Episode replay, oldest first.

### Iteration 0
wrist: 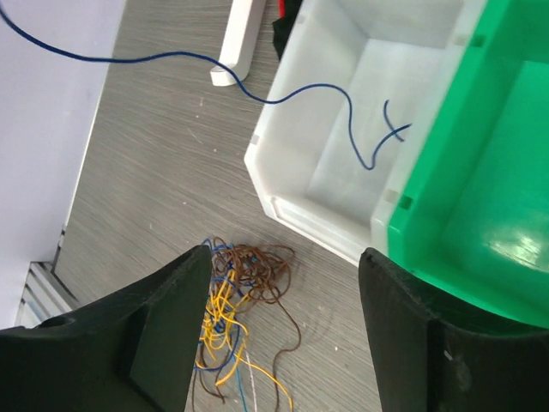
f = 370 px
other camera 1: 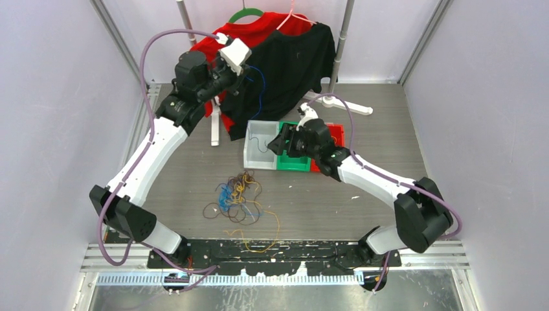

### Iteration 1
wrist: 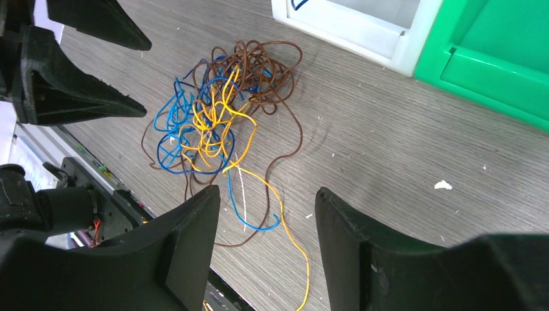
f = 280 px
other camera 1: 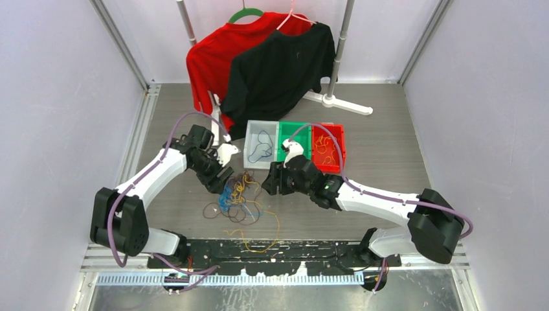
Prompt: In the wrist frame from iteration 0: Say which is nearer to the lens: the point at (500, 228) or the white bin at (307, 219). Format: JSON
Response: {"value": "point at (500, 228)"}

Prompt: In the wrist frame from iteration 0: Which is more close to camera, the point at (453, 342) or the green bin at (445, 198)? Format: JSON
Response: {"value": "point at (453, 342)"}

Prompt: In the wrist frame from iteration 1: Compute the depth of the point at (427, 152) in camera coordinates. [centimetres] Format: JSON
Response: {"value_cm": 20}

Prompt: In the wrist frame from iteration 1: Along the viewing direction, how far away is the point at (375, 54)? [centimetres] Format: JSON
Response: {"value_cm": 19}

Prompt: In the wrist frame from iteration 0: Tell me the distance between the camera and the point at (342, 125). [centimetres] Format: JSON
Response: {"value_cm": 31}

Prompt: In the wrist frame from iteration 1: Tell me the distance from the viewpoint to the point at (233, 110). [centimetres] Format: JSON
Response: {"value_cm": 29}

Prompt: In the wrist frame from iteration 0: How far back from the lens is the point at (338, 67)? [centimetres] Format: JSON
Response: {"value_cm": 29}

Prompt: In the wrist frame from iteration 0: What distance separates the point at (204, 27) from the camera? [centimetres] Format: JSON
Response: {"value_cm": 45}

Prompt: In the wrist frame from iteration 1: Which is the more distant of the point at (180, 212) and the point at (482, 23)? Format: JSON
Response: {"value": "point at (482, 23)"}

